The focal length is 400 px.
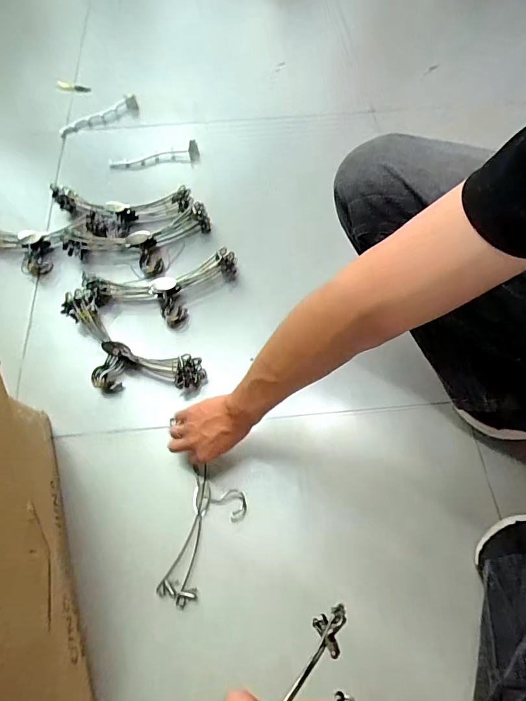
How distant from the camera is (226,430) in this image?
21.65 inches

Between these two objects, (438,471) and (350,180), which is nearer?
(350,180)

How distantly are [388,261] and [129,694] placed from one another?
0.62 meters

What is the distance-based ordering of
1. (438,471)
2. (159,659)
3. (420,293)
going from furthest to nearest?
(438,471) > (159,659) > (420,293)

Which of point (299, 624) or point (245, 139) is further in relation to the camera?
point (245, 139)

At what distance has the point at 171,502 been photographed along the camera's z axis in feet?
2.01

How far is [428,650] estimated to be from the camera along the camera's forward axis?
0.54 meters

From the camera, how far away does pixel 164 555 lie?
58.6cm

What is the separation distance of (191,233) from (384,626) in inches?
30.11

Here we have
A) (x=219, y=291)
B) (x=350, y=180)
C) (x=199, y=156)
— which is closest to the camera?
(x=350, y=180)

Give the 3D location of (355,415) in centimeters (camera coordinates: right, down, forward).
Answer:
(16.0, 11.3, 68.7)

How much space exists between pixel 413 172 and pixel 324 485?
0.47 m

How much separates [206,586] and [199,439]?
219 mm

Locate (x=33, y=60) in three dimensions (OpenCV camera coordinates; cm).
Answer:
(-58.3, -73.8, 102.0)

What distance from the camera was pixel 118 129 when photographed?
1.01 m

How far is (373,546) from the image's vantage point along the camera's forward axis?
611 millimetres

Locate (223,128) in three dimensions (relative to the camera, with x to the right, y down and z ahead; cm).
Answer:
(-9.7, -54.0, 97.3)

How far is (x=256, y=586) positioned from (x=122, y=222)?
0.73m

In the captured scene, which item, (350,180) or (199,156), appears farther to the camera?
(199,156)

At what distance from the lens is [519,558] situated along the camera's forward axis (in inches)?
19.33

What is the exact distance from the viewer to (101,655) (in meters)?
0.52

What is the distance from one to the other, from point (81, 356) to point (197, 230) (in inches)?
13.59

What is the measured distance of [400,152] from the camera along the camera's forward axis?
1.491 ft
